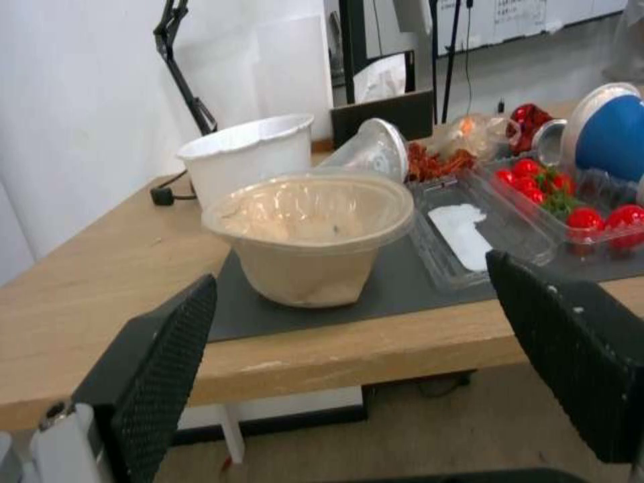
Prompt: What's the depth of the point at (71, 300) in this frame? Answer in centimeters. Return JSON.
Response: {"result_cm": 39.7}

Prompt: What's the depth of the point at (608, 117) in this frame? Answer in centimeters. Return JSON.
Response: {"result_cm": 34.9}

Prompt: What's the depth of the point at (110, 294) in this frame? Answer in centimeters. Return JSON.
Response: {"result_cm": 39.2}

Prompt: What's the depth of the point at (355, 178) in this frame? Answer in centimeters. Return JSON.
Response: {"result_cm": 33.9}

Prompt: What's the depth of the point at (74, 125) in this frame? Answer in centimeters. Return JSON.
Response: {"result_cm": 82.6}

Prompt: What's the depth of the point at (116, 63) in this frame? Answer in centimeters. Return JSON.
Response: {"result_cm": 77.8}

